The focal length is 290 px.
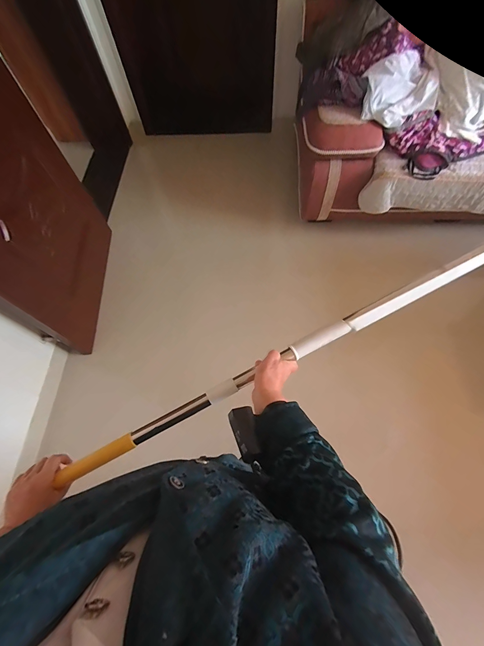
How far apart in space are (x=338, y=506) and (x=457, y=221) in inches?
62.85

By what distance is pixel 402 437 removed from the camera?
80.39 inches

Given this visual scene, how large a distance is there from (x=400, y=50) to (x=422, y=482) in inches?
88.99

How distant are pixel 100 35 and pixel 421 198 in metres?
1.79

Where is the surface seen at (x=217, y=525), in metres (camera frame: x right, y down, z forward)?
(-0.019, 0.160, 0.229)

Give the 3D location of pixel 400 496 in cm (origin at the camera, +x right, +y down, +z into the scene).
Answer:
(104.7, 114.6, 192.1)

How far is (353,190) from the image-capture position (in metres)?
1.39

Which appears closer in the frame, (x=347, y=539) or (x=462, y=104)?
(x=347, y=539)

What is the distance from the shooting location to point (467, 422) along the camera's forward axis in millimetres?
1763

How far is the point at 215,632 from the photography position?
0.14 m

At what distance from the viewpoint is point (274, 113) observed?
1.93 metres

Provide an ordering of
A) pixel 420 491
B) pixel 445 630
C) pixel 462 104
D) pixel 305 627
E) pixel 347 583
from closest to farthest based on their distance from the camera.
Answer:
1. pixel 305 627
2. pixel 347 583
3. pixel 462 104
4. pixel 445 630
5. pixel 420 491

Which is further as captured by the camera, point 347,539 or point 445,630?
point 445,630

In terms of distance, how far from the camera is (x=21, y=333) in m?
1.12

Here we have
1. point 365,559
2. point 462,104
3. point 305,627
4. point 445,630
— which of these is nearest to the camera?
point 305,627

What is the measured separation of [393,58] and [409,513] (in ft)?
7.83

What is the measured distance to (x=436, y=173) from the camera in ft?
4.09

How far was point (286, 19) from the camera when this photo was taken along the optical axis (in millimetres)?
1525

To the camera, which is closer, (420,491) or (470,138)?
(470,138)

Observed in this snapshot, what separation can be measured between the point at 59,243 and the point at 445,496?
241.0 cm

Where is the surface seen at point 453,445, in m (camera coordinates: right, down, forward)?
(1.290, 0.748, 1.771)

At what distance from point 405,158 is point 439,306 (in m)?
1.18

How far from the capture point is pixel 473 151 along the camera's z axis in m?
1.25
